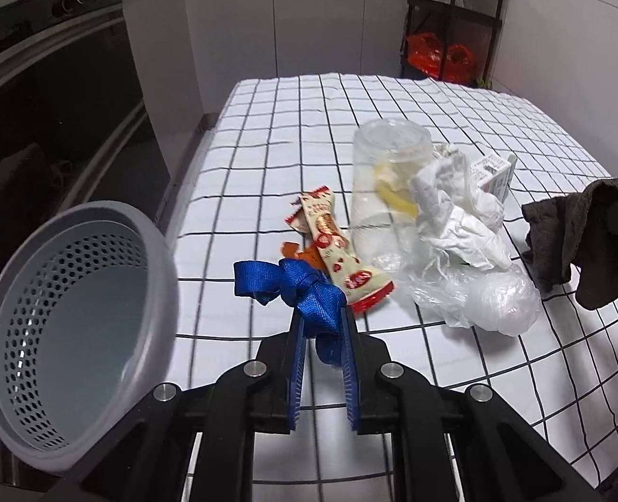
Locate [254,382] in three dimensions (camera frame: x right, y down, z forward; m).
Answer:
(-0.016, 0.037, 0.075)

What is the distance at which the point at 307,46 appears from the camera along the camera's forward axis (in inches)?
38.44

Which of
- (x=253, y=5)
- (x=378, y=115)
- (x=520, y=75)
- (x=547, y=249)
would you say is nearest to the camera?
(x=547, y=249)

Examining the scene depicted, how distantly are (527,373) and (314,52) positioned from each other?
1248mm

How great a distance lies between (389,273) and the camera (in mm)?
211

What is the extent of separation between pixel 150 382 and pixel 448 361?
194mm

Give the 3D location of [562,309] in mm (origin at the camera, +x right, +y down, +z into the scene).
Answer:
(219, 54, 179)

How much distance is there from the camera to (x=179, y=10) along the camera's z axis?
0.733 m

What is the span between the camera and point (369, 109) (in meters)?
0.397

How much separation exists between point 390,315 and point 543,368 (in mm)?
132

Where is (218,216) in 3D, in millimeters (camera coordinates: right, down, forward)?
(-83, -31, 257)

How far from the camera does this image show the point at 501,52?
2.063 ft

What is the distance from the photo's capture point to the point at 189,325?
0.190 meters

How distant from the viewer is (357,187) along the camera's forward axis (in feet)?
0.610

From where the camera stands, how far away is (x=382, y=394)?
73 millimetres

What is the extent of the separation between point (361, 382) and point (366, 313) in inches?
4.85

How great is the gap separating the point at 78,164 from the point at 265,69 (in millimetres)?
913

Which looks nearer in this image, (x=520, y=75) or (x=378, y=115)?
(x=378, y=115)

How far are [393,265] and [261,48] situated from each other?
45.54 inches

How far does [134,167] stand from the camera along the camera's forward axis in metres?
0.633

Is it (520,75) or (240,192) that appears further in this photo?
(520,75)

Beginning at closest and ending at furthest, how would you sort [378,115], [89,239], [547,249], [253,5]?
[547,249] < [89,239] < [378,115] < [253,5]

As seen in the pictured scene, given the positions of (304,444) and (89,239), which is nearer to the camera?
(304,444)
